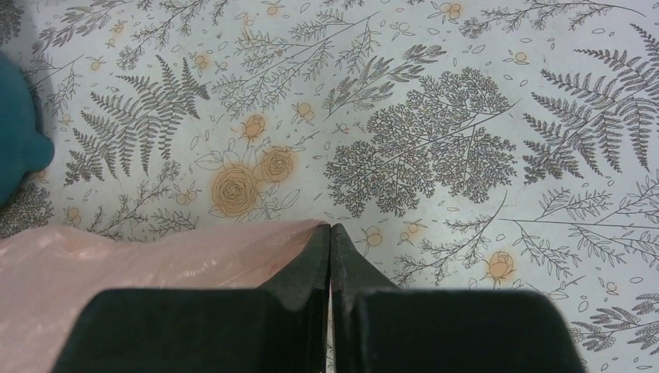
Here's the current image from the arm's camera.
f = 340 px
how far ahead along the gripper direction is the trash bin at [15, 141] 12.5 centimeters
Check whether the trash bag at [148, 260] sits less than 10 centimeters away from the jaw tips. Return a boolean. false
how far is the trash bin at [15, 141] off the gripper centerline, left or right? left 26.1 centimeters
